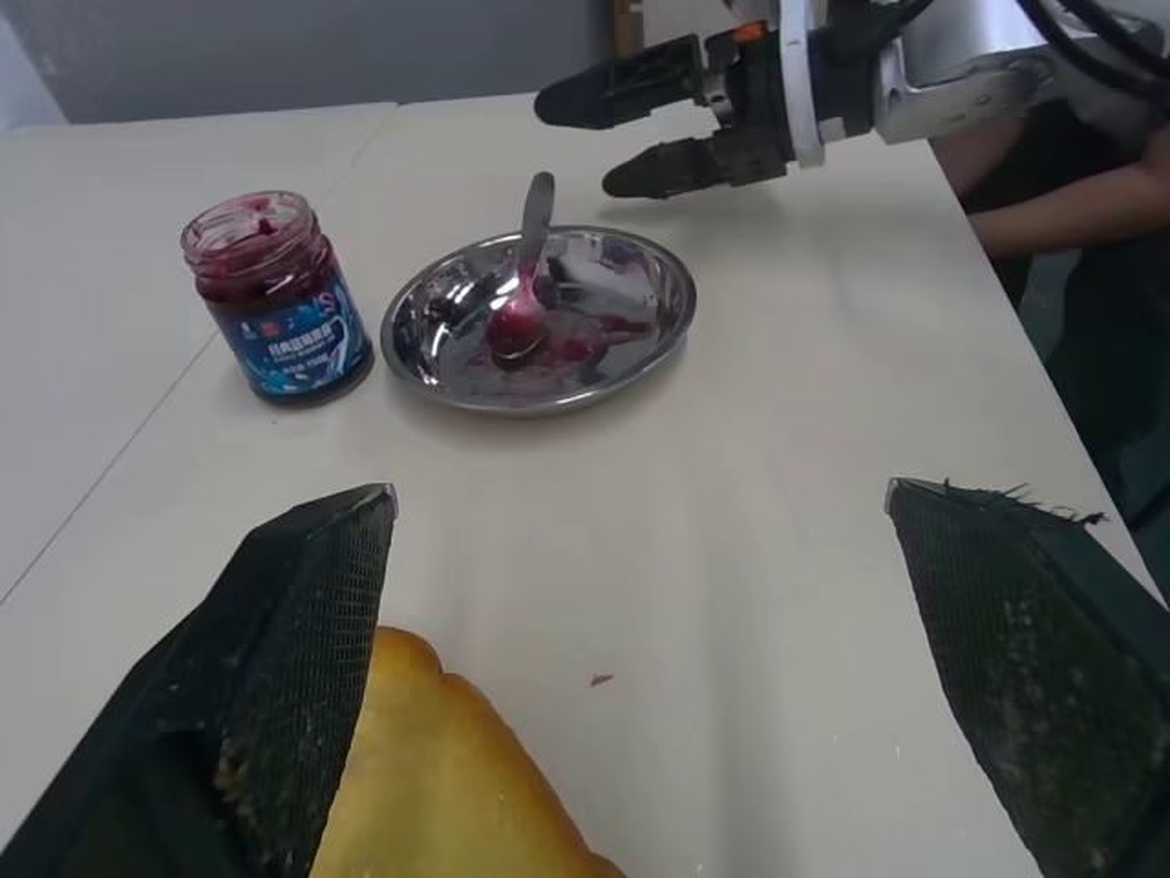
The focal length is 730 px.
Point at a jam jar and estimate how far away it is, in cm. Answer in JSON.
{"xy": [269, 282], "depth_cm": 27.9}
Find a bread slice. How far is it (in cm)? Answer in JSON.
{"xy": [445, 796], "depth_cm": 17.5}
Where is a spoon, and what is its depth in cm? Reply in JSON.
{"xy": [518, 330], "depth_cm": 33.7}
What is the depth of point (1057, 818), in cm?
6.7
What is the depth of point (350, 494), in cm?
9.5
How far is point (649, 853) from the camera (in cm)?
17.8
